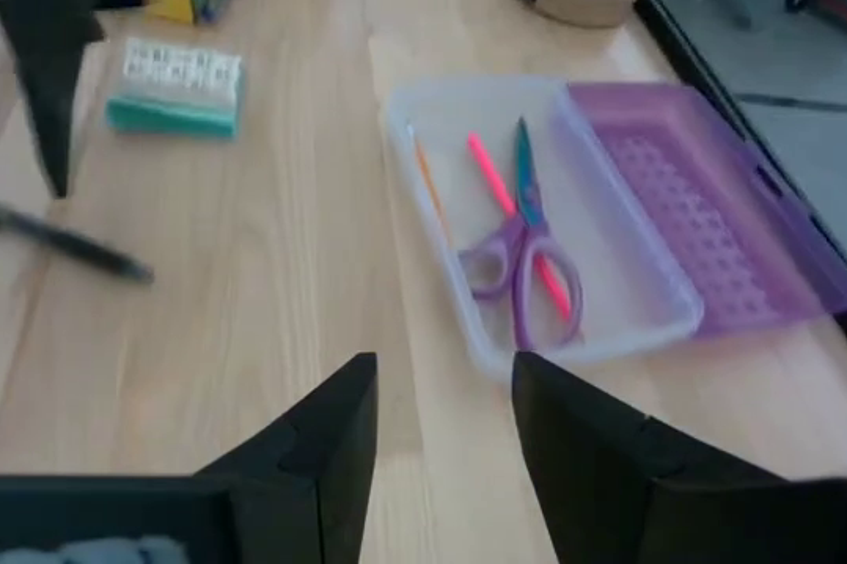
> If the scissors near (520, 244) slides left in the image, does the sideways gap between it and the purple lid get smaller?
no
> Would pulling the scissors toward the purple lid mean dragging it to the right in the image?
yes
